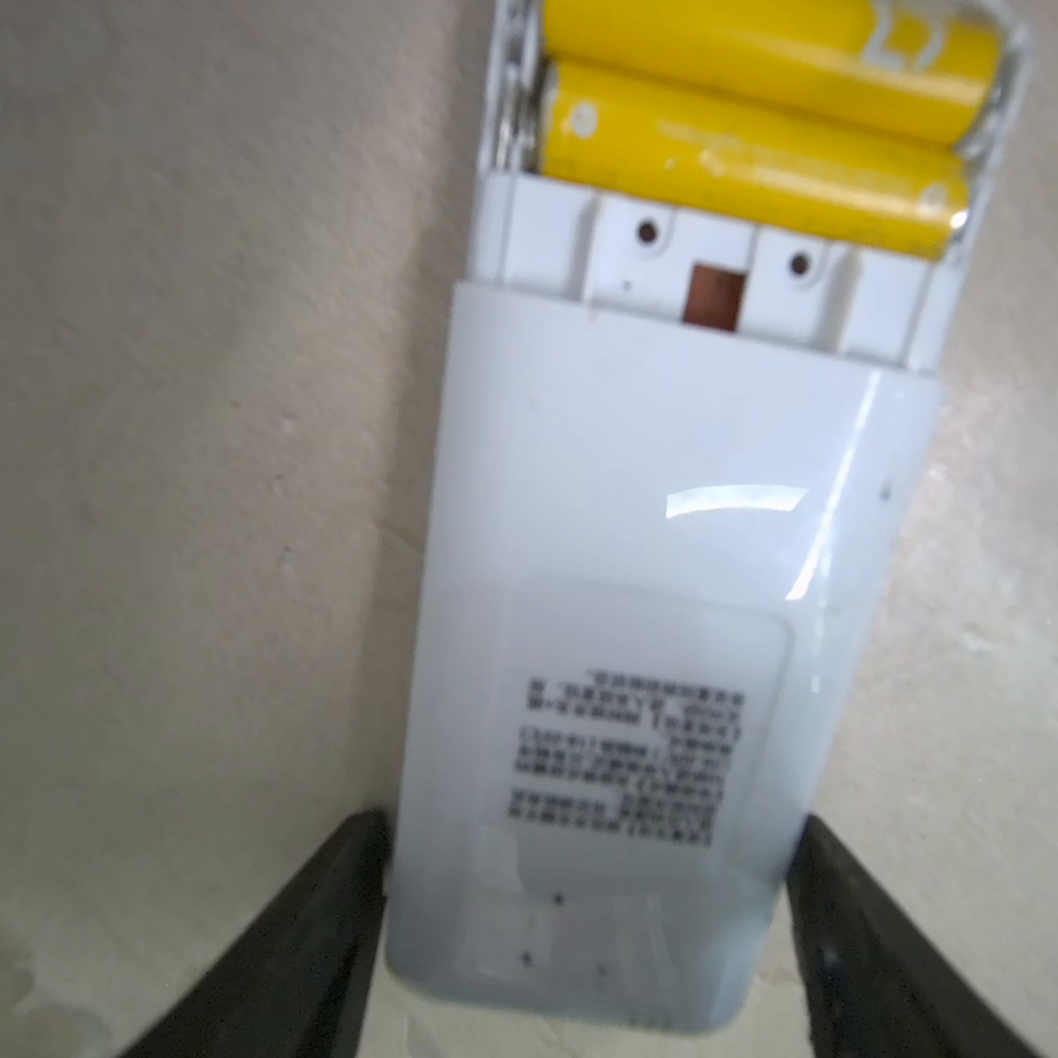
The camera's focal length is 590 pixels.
(1) How long is the yellow battery located at 640,137 from one end to the other?
a. 4.2 centimeters
b. 2.6 centimeters
Solution: a.
(2) What's the distance from my viewpoint to the yellow battery located at 640,137?
a. 1.8 centimeters
b. 3.2 centimeters
c. 5.6 centimeters
Solution: c.
